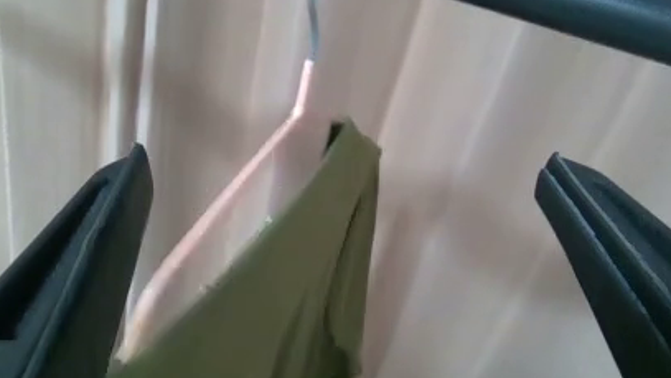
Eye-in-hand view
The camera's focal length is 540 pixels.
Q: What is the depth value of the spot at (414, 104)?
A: 17.5 inches.
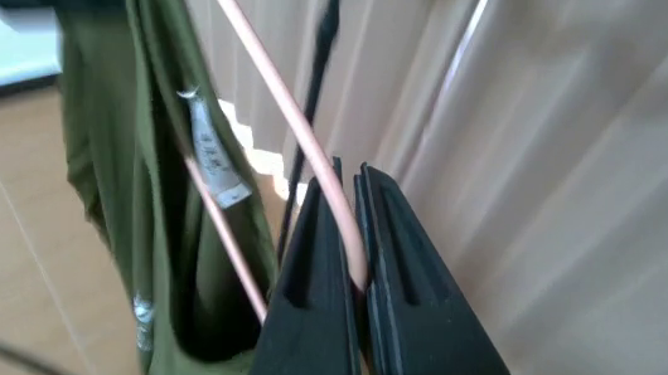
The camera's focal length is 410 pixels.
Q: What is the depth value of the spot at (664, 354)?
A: 27.5 inches.
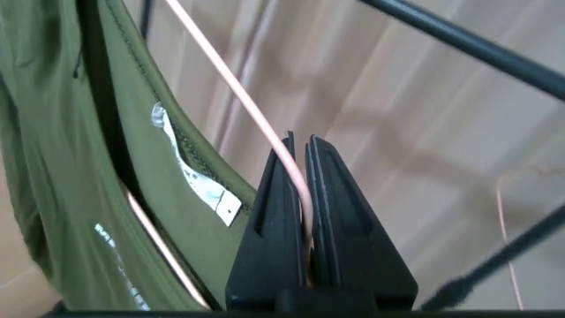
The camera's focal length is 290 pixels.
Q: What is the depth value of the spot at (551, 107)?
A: 19.0 inches.
